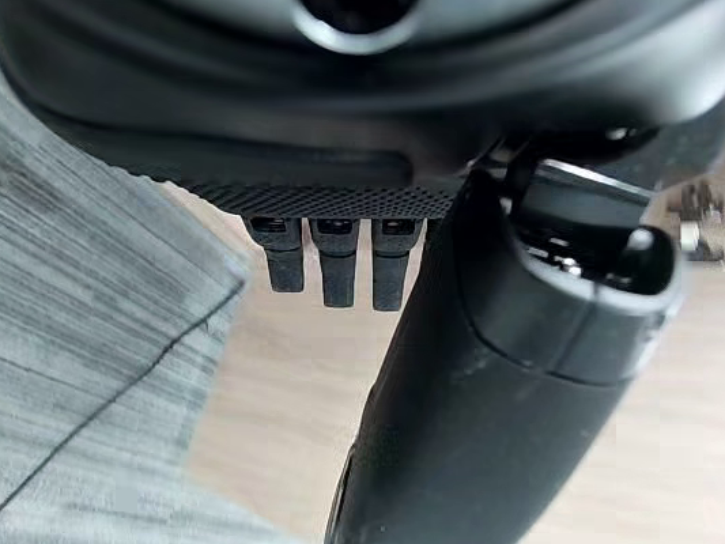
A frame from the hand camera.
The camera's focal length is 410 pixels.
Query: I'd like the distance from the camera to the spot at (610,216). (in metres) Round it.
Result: 0.06 metres
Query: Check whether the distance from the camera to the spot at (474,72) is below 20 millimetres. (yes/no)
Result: No
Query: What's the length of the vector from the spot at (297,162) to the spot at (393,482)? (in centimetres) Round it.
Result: 6 centimetres
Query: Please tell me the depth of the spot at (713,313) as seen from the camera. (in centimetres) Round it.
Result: 37 centimetres
